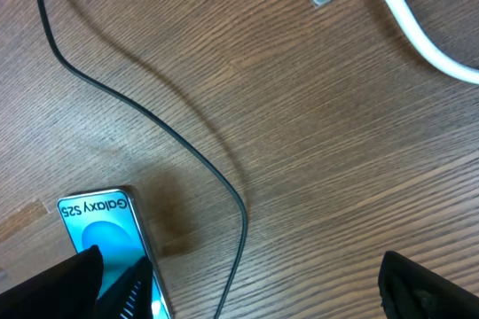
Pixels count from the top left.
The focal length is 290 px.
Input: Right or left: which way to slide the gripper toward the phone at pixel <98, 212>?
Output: The answer is left.
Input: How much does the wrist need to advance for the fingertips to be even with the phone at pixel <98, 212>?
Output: 129 millimeters more.
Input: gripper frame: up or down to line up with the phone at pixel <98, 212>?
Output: Move the gripper down.
